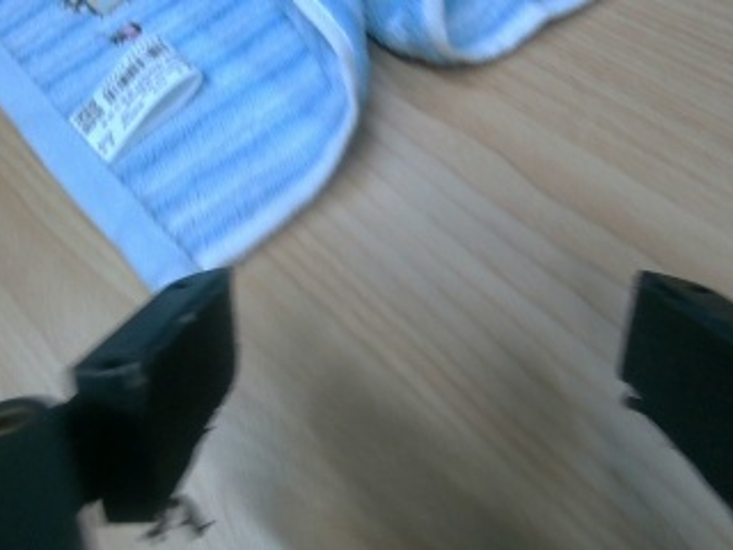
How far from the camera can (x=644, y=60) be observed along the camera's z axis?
15.6 centimetres

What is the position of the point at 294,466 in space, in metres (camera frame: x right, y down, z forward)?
(-0.017, 0.046, 0.120)

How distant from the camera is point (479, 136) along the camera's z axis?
0.15 metres

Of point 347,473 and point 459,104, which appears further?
point 459,104

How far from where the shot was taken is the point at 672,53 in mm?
156

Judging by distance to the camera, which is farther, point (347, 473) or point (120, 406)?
point (347, 473)

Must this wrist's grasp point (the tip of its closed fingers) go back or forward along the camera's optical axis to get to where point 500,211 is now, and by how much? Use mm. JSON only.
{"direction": "forward", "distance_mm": 29}

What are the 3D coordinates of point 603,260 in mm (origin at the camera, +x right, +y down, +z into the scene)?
(64, -4, 132)

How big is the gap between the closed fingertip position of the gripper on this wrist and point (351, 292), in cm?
2.8

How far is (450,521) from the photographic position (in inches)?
4.41

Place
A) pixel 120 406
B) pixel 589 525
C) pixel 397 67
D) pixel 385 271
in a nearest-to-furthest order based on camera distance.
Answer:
pixel 120 406, pixel 589 525, pixel 385 271, pixel 397 67

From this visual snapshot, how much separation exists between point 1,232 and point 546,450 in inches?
6.61

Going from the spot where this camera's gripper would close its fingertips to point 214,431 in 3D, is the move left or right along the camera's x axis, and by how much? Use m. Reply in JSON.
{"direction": "left", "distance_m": 0.050}

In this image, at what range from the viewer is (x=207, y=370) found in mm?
82

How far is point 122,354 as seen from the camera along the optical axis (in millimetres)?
65

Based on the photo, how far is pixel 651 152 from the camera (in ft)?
0.47

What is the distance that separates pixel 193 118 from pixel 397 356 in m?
0.10

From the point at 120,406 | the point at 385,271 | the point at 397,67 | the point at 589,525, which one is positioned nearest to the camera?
the point at 120,406

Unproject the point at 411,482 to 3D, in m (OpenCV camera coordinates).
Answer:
(0.011, 0.048, 0.116)

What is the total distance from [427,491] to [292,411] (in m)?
0.04

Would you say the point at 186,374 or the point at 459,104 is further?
the point at 459,104

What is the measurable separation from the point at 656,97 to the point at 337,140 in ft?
0.33

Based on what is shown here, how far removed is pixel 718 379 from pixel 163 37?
0.19 metres

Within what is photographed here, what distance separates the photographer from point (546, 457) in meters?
0.12

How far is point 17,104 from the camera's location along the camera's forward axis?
17.3 cm

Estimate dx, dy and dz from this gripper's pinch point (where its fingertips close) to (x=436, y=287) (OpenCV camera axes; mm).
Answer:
(7, -3, 22)

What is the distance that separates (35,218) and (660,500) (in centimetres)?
18.7
